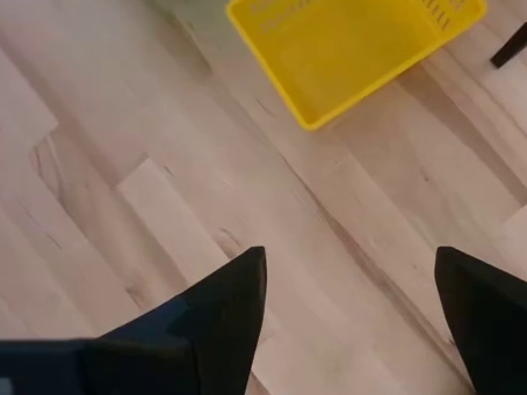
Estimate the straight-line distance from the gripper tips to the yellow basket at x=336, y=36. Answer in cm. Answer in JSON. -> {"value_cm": 26.2}
